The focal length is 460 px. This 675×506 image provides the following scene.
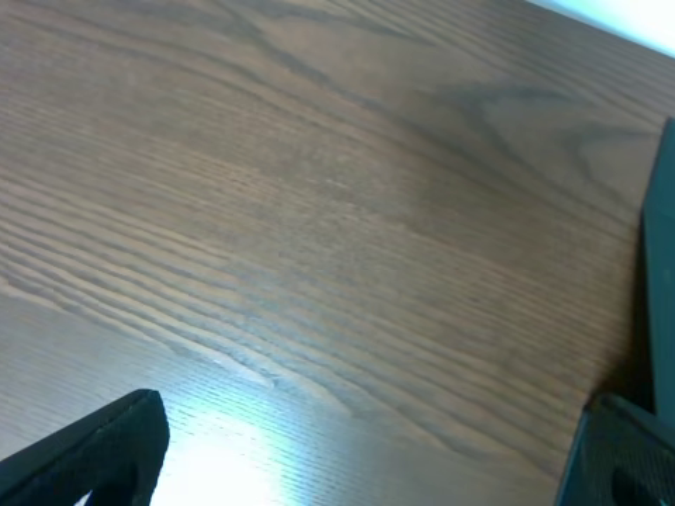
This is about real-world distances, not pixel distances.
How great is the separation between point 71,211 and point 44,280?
0.172 feet

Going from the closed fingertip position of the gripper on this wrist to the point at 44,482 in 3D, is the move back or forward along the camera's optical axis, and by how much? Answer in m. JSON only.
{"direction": "back", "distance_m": 0.030}

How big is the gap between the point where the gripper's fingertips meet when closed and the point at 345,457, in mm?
257

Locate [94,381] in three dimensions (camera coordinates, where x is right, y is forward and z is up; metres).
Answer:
(-0.170, 0.333, -0.091)

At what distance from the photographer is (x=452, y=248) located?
340 mm

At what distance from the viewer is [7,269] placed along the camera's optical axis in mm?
342

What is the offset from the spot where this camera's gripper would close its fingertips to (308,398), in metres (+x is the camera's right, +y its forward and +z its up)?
(-0.026, 0.235, -0.071)

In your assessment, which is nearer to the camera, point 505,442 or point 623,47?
point 505,442

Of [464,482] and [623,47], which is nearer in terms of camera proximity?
[464,482]

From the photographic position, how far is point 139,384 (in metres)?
0.333

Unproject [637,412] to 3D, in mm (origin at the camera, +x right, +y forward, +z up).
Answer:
(54, 77, -29)

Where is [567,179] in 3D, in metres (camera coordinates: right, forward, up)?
(0.180, 0.345, 0.058)

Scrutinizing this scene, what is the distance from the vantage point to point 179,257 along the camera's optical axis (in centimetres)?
34.1

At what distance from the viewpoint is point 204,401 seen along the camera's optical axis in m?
0.331

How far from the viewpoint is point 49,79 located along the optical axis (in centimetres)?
35.6

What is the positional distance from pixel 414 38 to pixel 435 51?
1.9 centimetres

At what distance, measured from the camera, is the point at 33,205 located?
0.346 meters

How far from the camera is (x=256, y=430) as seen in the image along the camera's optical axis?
0.329 metres

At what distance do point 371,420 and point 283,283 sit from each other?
0.119m

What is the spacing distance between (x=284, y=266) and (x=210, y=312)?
6.3cm

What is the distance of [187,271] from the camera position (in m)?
0.340

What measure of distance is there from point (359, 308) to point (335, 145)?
0.408 feet

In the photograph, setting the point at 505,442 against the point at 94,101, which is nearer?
the point at 505,442

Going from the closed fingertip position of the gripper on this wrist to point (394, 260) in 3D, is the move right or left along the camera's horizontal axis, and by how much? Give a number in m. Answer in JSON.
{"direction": "right", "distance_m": 0.037}

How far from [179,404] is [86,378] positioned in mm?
68
